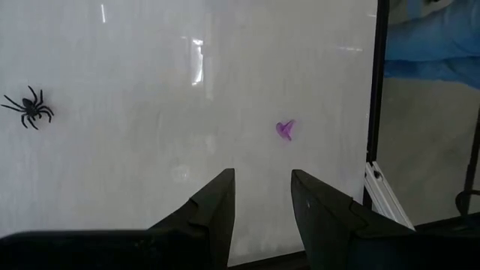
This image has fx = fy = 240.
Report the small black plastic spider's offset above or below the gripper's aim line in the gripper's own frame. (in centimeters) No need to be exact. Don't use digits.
one centimetre up
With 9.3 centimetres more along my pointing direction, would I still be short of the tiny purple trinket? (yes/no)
yes
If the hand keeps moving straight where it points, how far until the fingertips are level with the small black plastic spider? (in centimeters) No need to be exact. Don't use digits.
ten centimetres
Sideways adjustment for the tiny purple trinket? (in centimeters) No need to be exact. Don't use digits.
four centimetres to the right
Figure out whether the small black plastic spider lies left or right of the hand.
left
